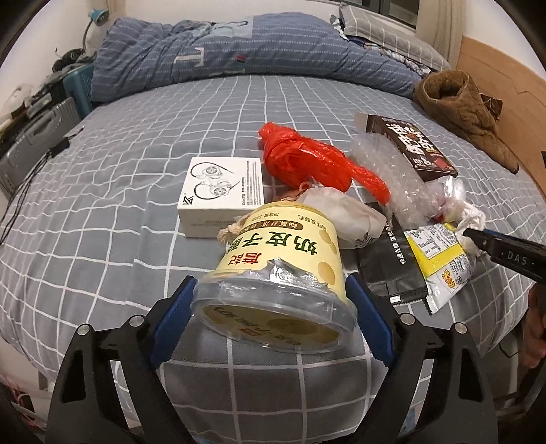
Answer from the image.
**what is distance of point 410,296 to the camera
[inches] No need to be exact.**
6in

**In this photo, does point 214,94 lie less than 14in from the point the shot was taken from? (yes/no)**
No

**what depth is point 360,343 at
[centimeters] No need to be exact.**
12cm

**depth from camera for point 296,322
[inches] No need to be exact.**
3in

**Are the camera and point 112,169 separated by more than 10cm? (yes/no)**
Yes

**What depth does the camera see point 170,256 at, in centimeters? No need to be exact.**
16cm

